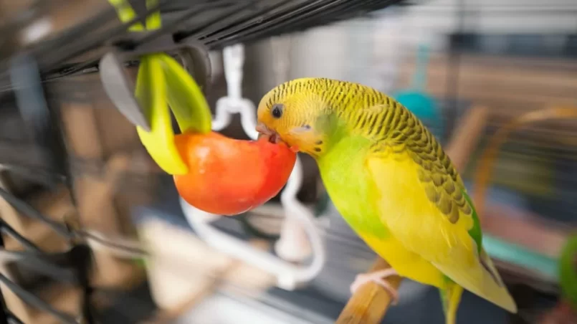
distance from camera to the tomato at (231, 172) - 19.6 cm
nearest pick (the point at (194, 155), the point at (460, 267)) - the point at (194, 155)
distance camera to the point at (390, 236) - 24.0 cm
